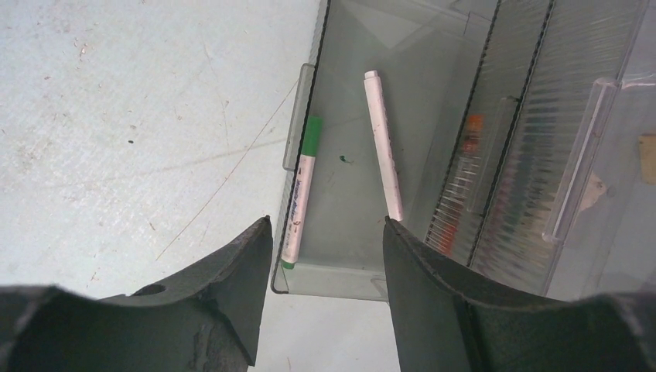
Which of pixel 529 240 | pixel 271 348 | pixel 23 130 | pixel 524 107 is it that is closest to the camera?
pixel 529 240

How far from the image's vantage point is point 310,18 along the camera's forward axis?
0.257 metres

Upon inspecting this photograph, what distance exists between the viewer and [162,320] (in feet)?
0.167

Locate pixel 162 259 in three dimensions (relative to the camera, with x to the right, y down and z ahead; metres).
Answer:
(-0.133, 0.058, 0.262)

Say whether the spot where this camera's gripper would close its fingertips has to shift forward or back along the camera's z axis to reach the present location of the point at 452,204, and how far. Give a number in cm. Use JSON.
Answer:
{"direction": "forward", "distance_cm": 8.3}

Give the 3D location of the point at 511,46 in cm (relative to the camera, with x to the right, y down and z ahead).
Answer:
(11.0, -8.4, 20.0)

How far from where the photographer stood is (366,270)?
0.986 feet

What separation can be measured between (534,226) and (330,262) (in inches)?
6.88

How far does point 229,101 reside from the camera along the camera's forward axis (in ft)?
0.832

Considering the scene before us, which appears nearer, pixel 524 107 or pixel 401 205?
pixel 524 107

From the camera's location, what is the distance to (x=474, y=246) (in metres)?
0.191

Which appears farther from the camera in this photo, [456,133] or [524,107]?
[456,133]

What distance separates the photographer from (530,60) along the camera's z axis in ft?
0.595

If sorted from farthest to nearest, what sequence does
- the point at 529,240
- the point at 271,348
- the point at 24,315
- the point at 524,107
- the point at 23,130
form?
the point at 271,348 > the point at 23,130 > the point at 524,107 > the point at 529,240 > the point at 24,315

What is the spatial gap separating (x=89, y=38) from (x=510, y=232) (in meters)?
0.293

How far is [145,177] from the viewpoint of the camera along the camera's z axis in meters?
0.250

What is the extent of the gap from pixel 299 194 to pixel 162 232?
0.111m

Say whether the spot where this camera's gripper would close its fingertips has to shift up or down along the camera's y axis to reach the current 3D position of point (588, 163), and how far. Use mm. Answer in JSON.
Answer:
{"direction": "up", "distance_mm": 26}

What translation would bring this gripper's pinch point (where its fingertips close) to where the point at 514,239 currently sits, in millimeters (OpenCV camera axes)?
(93, 9, 15)

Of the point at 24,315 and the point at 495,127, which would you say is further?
the point at 495,127

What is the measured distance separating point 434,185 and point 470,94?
9.2 cm

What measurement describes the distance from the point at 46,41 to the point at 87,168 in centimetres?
8.8

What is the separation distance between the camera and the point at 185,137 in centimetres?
25.1

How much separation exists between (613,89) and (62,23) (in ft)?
1.038

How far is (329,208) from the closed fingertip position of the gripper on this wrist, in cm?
13.5

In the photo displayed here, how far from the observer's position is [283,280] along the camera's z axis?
0.826ft

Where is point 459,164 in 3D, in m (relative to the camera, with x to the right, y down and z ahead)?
(0.089, -0.015, 0.230)
